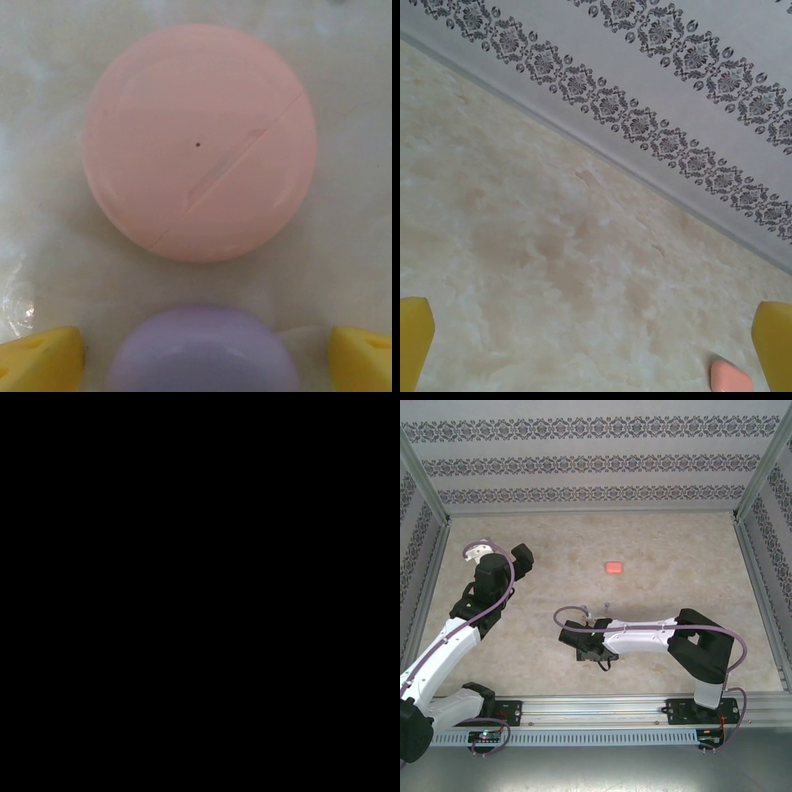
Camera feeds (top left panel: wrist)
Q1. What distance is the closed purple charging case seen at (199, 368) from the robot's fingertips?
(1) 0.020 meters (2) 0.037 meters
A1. (1)

